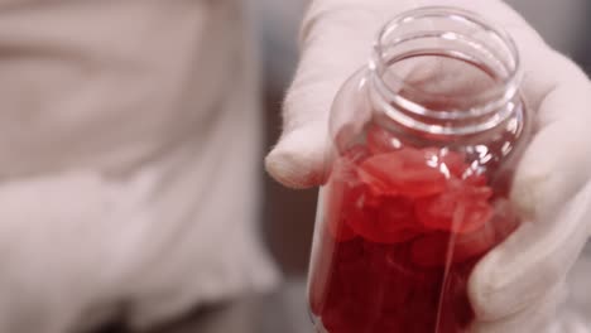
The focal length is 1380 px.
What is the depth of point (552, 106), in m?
0.410
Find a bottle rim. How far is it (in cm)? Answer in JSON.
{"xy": [485, 97], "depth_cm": 37.5}
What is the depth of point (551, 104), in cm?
41.2
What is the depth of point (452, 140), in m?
0.384
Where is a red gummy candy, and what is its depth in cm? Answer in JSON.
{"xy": [402, 174], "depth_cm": 37.2}
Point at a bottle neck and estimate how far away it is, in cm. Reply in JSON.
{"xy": [443, 73], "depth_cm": 41.9}
